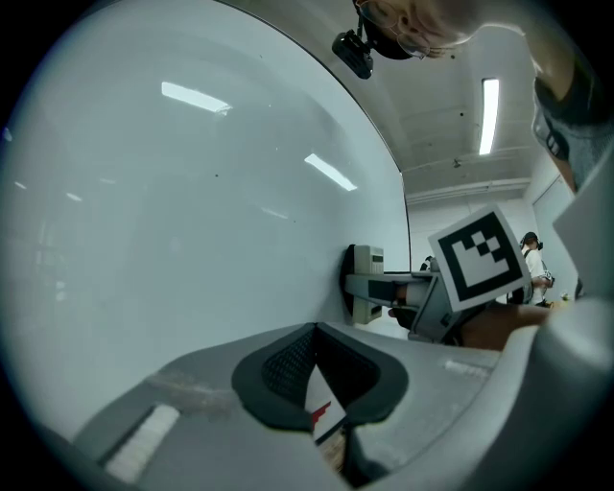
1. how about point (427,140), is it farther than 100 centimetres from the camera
yes
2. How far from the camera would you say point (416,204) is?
Looks like 287.8 centimetres.
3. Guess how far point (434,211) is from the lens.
Maybe 259.3 centimetres.
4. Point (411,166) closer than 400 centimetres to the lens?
yes
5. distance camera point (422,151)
It's 222.3 centimetres away.
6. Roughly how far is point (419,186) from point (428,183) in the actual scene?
Best guess: 20.3 centimetres.
